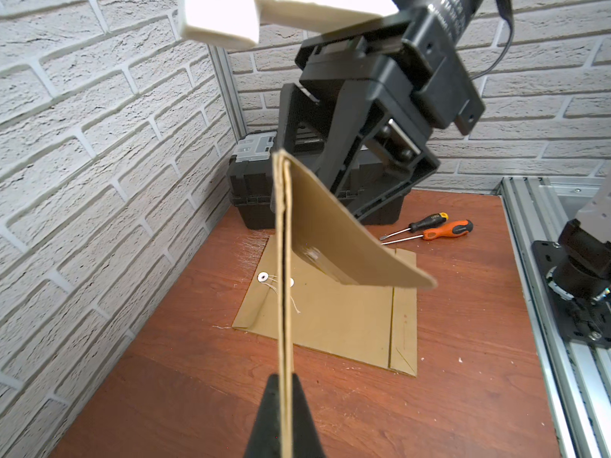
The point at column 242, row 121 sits 79.3cm from the camera.
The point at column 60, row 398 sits 41.7cm from the camera.
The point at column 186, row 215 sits 63.5cm from the camera.
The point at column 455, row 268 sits 54.8cm from the camera.
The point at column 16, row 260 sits 34.0cm from the camera.
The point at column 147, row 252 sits 54.0cm from the camera.
